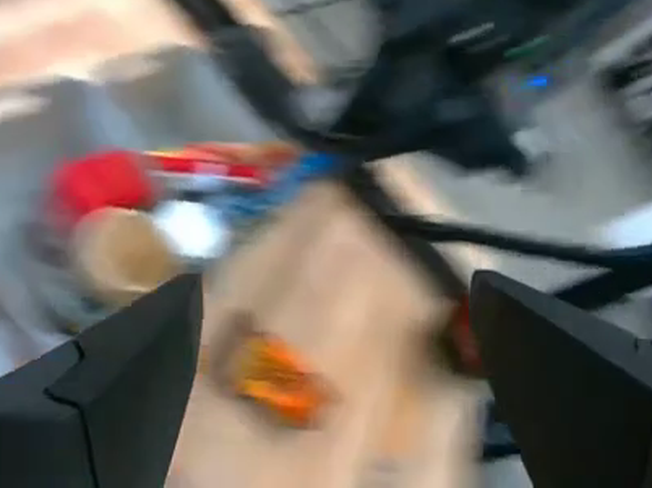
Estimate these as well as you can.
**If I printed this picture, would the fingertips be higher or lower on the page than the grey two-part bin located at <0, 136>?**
lower

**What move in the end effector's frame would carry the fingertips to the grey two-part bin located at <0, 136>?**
0.234 metres left, 0.035 metres down and 0.295 metres forward

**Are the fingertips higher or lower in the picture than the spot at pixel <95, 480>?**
higher

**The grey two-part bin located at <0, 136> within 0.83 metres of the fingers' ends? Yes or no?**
yes

